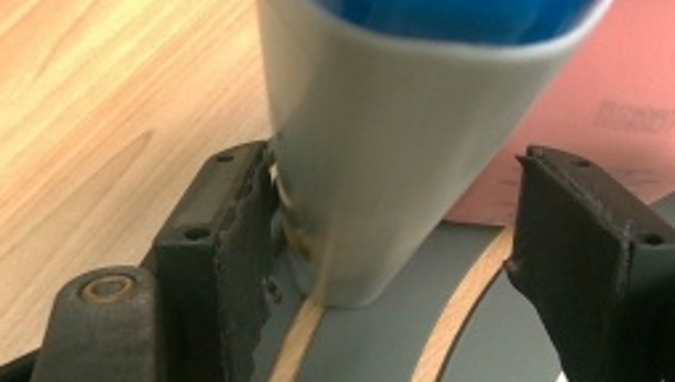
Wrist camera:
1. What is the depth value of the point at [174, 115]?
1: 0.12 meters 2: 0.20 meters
2
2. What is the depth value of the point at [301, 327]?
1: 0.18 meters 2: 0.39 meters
1
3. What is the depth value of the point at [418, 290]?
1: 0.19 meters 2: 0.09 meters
1
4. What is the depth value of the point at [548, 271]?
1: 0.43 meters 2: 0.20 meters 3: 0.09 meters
3
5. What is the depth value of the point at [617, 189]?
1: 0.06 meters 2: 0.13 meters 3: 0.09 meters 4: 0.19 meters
3
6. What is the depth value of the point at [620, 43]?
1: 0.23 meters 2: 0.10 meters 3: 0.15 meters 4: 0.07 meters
2
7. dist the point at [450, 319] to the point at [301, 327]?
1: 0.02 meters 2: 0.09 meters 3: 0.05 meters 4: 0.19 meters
3
